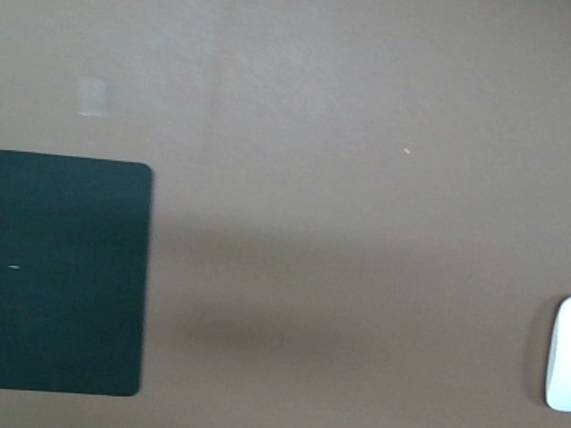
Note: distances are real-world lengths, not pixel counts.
Prompt: Please determine how far apart point <490, 401> and point <182, 325> are. Round it. Answer in a sentence.
Response: It's about 30 centimetres.

Prompt: In this picture, how far from the camera is point <191, 116>? Round it. Answer in a sentence.
Response: It's 49 centimetres away.

Prompt: How far off is point <107, 75> from point <191, 116>? Round it. Answer in a sentence.
Response: I'd say 8 centimetres.

